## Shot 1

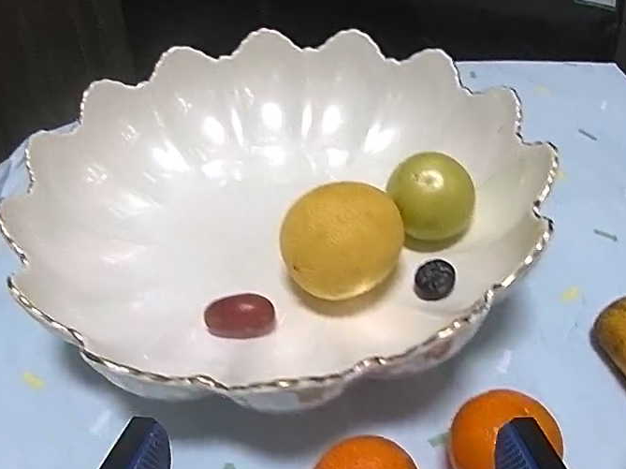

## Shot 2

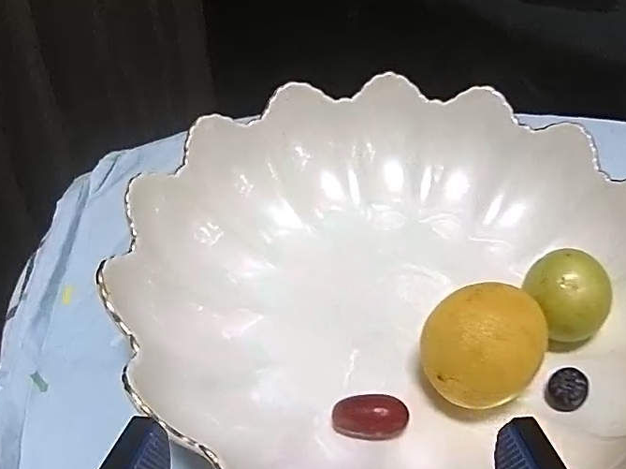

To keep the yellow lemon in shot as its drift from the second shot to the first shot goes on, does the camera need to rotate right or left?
left

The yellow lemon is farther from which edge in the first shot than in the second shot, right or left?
right

